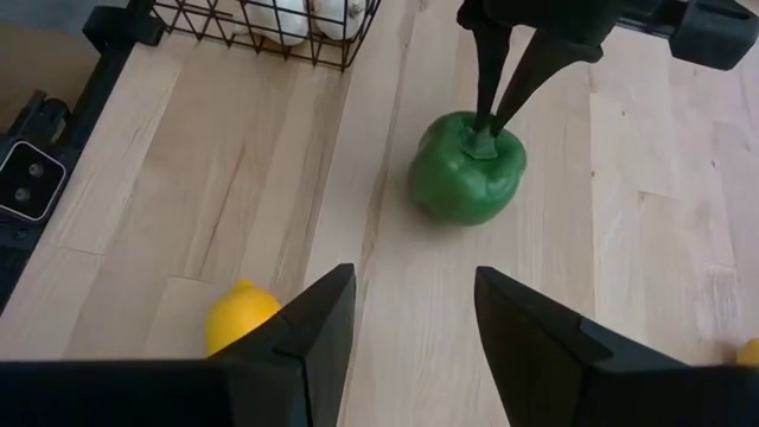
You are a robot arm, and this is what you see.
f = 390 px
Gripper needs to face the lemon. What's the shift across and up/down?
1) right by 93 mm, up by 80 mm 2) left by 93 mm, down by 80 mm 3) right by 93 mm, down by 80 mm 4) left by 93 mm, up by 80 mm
2
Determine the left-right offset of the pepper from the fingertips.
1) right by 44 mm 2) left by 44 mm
1
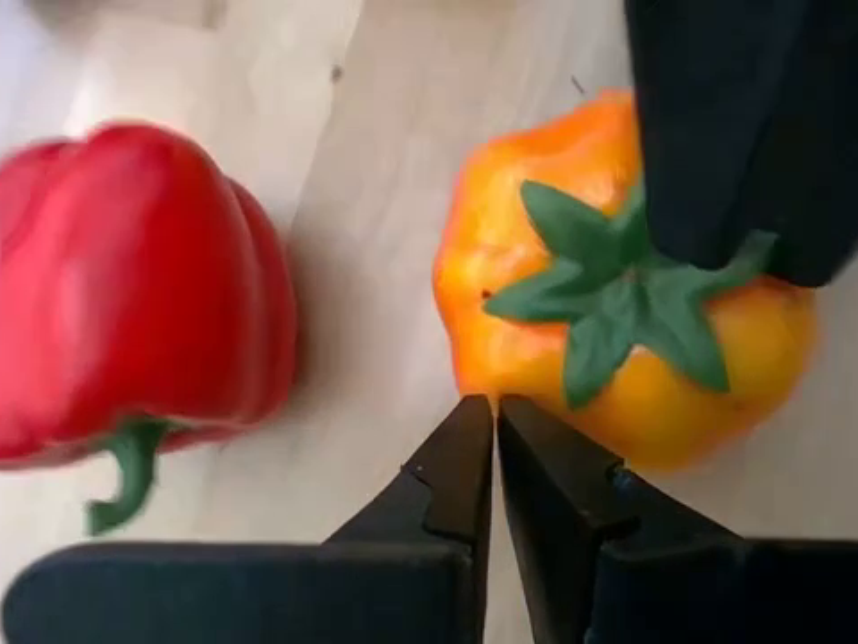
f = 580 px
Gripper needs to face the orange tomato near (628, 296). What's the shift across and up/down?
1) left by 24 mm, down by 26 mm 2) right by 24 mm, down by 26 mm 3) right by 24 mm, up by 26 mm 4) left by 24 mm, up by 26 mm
3
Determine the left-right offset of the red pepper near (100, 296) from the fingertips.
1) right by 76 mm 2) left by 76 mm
2
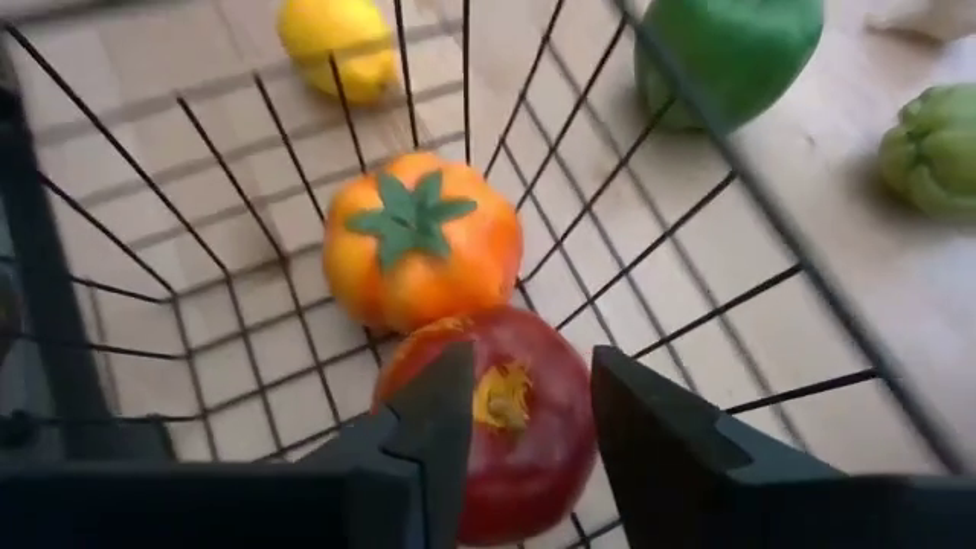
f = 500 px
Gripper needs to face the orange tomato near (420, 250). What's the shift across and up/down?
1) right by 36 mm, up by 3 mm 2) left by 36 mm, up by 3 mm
2
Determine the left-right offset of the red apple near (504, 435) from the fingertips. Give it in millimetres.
left by 7 mm
